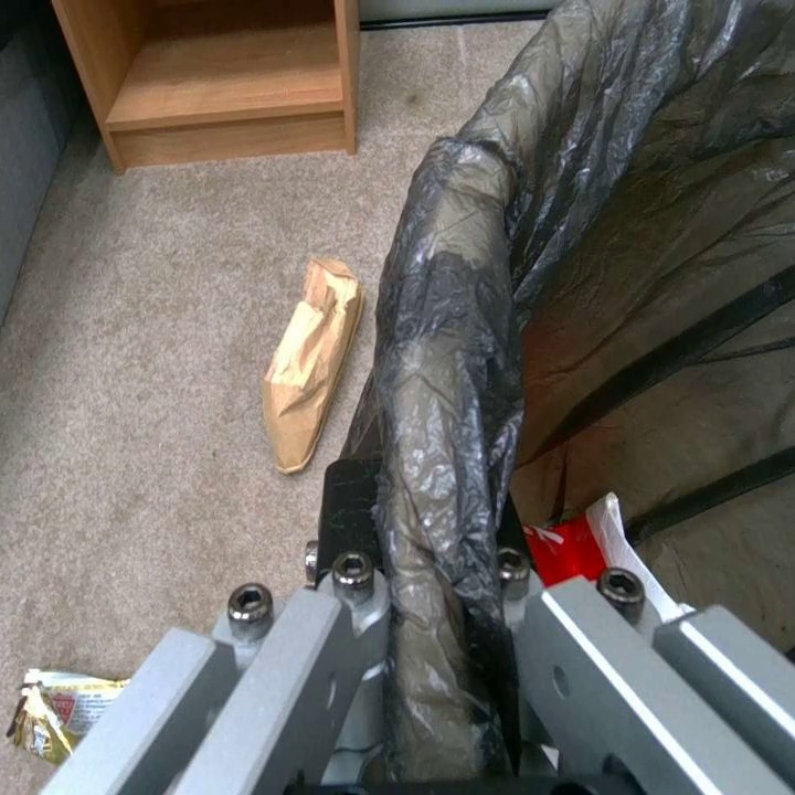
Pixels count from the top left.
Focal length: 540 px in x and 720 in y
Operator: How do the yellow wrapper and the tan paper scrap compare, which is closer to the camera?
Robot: yellow wrapper
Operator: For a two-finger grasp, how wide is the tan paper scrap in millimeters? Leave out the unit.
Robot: 75
